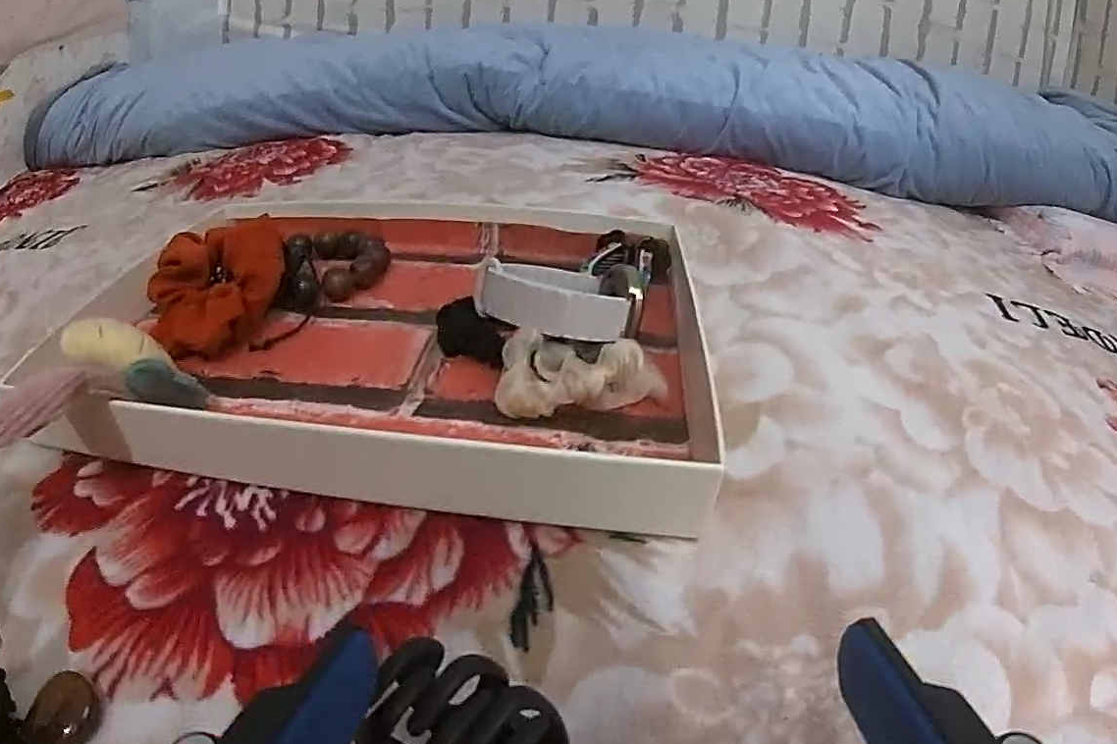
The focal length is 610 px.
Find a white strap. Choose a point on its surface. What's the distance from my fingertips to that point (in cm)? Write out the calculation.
Where the fingertips would meet: at (610, 617), depth ≈ 12.9 cm
White strap: at (551, 301), depth ≈ 24.9 cm
Ahead = object depth - fingertip depth = 24.9 - 12.9 = 12.0 cm
Right of the fingertips ≈ -2.4 cm
Down from the fingertips ≈ -9.9 cm
Total distance = √(ahead² + right² + down²) = √(12.0² + (-2.4)² + (-9.9)²) = 15.7 cm
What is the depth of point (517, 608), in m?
0.18
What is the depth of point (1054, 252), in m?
0.58
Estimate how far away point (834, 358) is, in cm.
30.5
